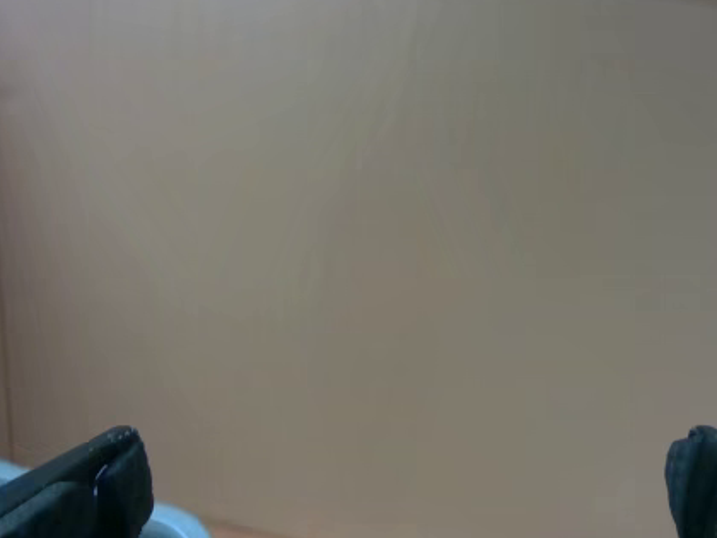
Let me check the distance from the surface at x=62, y=173 to the surface at x=188, y=494. Reply in plain English.
They're about 45.7 cm apart.

In this picture, how far from the camera is the surface at x=699, y=209? Reply in plain English.
The surface at x=699, y=209 sits about 53.3 cm away.

Checking: how far is the surface at x=197, y=132 from my camera right now? Reply in plain English.
That's 62.7 cm.

